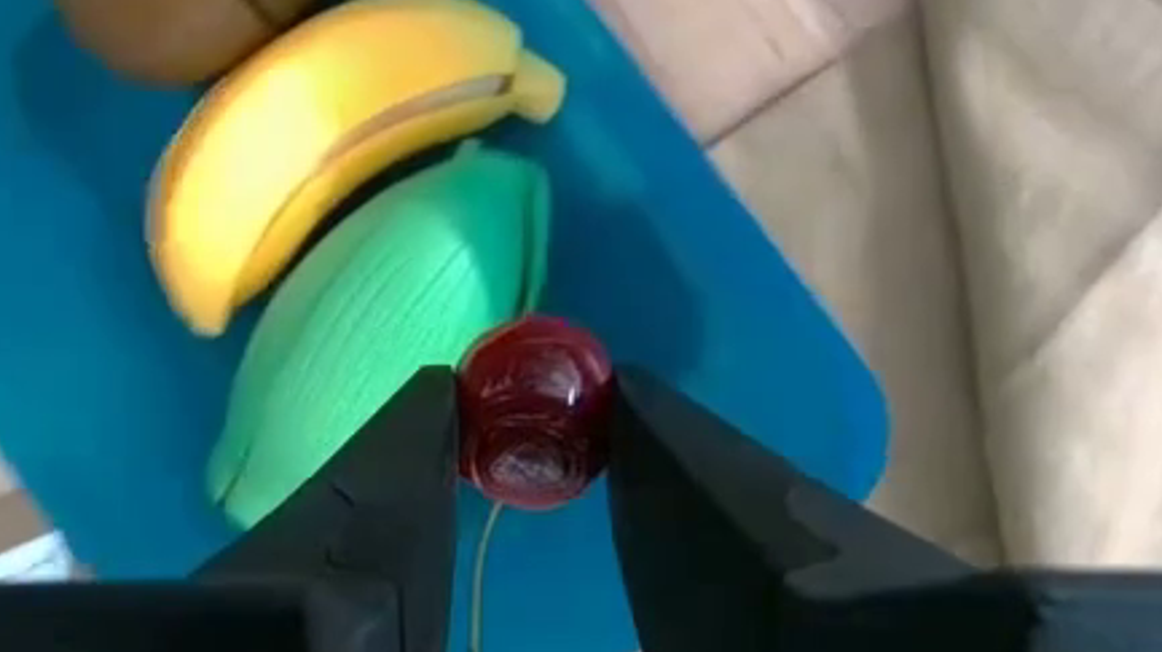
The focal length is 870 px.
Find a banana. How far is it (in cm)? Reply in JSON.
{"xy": [401, 68], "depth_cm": 16.8}
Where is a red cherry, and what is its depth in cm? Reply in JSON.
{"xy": [538, 368], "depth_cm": 9.7}
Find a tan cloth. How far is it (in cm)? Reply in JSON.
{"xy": [1015, 183], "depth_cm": 17.7}
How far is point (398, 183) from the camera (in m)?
0.175
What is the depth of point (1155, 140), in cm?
17.2
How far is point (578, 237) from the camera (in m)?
0.199
